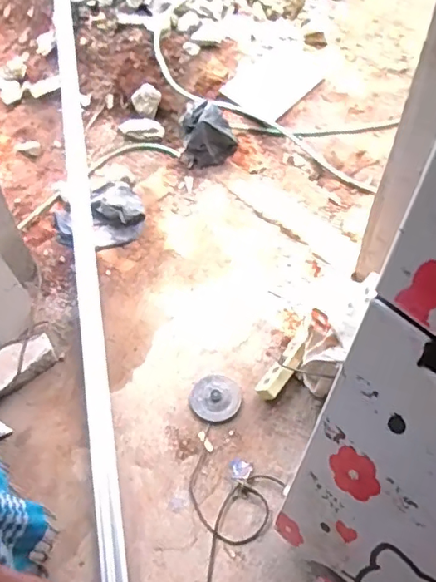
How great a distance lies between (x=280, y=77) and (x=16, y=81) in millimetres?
1132

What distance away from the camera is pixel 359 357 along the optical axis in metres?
0.619

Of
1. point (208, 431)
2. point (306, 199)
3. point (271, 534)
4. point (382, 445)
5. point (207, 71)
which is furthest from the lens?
point (207, 71)

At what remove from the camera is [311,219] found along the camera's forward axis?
1.883 meters

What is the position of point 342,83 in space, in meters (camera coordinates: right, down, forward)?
(0.531, -0.880, 2.328)

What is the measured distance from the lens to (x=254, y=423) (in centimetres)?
142.4

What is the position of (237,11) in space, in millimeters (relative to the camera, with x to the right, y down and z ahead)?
(86, -1196, 2370)

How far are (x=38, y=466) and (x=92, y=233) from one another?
721 millimetres

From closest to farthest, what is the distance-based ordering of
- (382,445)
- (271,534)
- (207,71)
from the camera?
(382,445), (271,534), (207,71)

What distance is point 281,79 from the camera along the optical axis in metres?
2.277

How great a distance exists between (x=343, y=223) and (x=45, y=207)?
1.114 m

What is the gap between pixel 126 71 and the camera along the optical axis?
2283mm

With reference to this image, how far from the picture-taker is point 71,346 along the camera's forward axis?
1.553 metres

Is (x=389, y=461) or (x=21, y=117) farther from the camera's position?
(x=21, y=117)

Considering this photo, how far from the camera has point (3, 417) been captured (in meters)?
1.449

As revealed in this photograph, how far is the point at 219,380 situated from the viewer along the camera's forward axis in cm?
147.6

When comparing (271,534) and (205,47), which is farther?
(205,47)

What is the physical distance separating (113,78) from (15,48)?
0.524m

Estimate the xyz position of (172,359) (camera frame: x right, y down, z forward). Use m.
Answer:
(-0.130, 0.195, 1.531)

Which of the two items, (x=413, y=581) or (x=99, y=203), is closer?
(x=413, y=581)

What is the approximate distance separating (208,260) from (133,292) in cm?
26.3

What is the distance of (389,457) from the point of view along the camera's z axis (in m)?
0.681

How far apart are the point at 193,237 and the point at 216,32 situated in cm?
104.4
